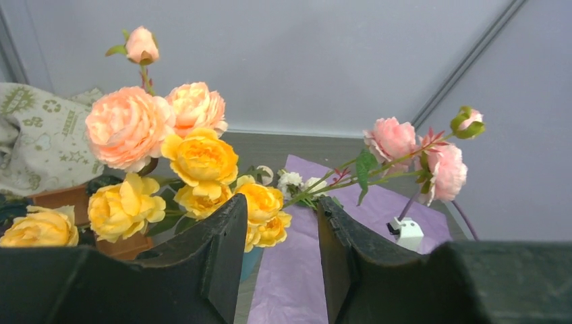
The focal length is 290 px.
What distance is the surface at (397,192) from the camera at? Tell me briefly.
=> 94.4 cm, roughly.
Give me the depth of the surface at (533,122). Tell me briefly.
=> The depth is 76.9 cm.
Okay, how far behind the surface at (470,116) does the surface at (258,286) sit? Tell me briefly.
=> Roughly 32.9 cm.
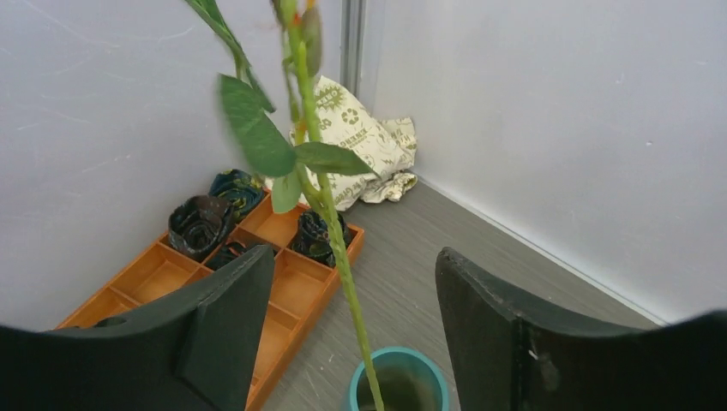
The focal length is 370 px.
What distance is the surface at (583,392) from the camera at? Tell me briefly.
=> 5.7 cm, roughly.
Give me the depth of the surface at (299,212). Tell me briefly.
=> The depth is 60.6 cm.
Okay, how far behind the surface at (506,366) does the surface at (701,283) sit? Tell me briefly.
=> Roughly 42.2 cm.
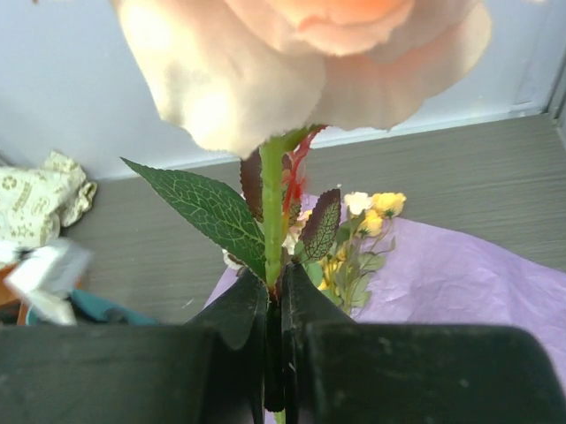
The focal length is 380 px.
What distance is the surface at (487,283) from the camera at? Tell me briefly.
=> 54.8 cm, roughly.
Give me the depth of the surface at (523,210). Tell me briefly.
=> The depth is 61.3 cm.
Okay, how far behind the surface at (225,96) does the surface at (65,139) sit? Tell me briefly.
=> Roughly 78.9 cm.
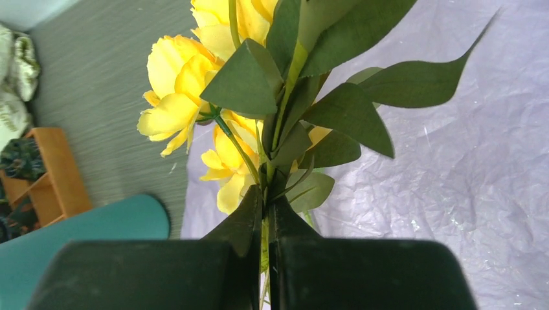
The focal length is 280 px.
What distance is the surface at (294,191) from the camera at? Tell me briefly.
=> 14.2 cm, roughly.
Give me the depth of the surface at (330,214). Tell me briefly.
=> The depth is 33.1 cm.
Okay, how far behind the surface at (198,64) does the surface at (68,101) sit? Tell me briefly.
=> Roughly 41.6 cm.
